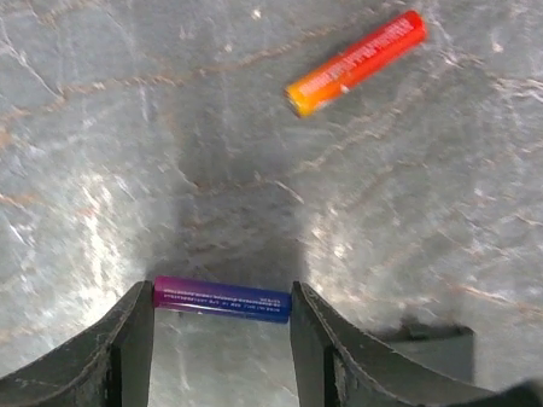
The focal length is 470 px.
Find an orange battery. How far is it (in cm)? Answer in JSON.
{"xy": [365, 58], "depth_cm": 13.3}
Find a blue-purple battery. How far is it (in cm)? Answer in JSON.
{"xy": [176, 294], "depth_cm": 14.8}
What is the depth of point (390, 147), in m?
0.147
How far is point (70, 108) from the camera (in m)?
0.144
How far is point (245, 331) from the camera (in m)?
0.157
